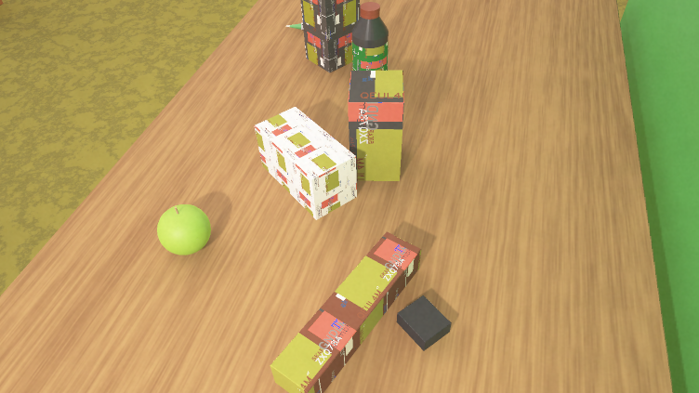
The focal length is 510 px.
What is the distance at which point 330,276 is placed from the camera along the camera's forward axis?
59.6 centimetres

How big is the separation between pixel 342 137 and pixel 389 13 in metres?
0.40

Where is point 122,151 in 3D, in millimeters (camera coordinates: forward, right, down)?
(2183, -974, -191)

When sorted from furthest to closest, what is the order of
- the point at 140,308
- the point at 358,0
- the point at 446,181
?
the point at 358,0 → the point at 446,181 → the point at 140,308

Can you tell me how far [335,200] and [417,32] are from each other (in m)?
0.49

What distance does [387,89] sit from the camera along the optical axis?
63.3 centimetres

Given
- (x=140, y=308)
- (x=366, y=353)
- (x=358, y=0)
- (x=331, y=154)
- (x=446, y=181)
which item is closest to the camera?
(x=366, y=353)

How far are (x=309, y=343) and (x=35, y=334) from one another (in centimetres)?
31.2

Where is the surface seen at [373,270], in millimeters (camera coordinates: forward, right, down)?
(553, 26, 81)

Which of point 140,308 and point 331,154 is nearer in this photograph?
point 140,308

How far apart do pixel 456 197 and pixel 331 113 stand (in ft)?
0.84

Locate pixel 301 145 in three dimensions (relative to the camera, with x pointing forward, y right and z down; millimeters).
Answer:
(651, -61, -65)

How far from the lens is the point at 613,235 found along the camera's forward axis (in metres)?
0.63

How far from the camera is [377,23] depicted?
79.1cm

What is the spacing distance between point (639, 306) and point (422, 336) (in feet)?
0.80

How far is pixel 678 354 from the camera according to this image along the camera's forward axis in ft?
2.00

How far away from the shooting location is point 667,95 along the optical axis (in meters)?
0.81

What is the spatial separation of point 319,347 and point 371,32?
502 millimetres

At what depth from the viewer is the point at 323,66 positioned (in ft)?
2.97

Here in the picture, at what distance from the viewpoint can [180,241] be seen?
58.8 cm

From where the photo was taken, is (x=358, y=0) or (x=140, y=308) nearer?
(x=140, y=308)

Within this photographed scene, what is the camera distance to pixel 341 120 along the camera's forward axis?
0.81 metres
